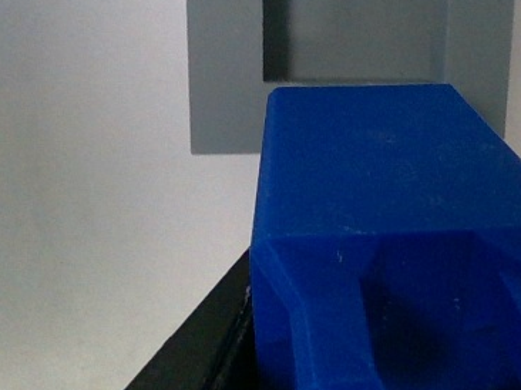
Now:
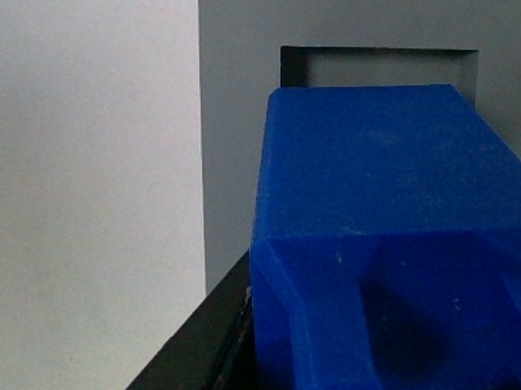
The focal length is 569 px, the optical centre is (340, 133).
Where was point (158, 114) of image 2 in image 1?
[148, 11]
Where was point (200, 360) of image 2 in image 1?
on the gripper
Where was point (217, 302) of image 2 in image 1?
on the gripper
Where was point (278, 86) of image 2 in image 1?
out of view
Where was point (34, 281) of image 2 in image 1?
[26, 176]
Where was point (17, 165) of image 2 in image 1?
[10, 59]
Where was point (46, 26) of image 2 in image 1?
out of view
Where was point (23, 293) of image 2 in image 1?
[15, 189]
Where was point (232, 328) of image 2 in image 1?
on the gripper
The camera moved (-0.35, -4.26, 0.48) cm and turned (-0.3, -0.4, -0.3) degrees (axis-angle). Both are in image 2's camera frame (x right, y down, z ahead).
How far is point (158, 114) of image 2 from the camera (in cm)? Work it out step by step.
Match in image 1: (148, 11)
Lens distortion: small
Corrected for the turn = (148, 11) rotated by (0.3, 0.4, 0.3) degrees = (153, 7)
Disparity in y = 7 - 114 = -107 px
Pixels from centre = 7 - 133 = -126 px
Depth = (focal length × move down - pixels from centre × move ahead) / disparity = (569 × (-4.26) - (-126) × 0.48) / (-107) = (-2423.94 - (-60.48)) / (-107) = -2363.46 / (-107) = 22.1 cm
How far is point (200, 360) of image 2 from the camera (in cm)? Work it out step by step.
Match in image 1: it moves with the camera, so can't triangulate
Depth by eye ≈ 6.9 cm
